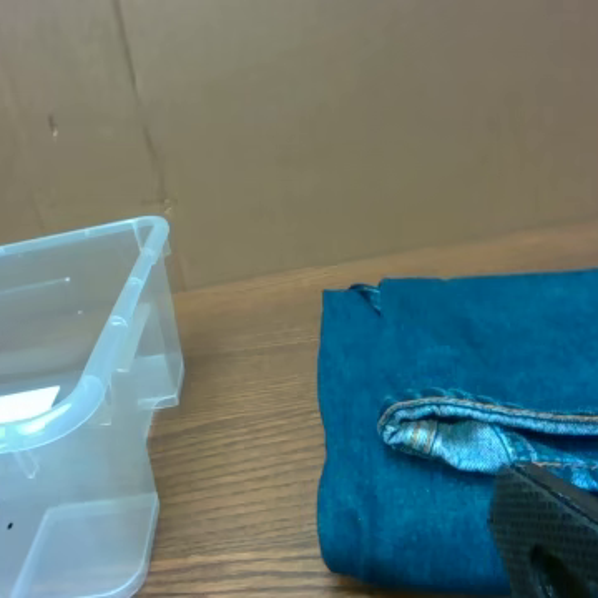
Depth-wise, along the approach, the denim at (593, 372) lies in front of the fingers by 7.6 inches.
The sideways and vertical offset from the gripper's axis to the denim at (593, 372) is 8.0 inches to the right and 3.8 inches down.
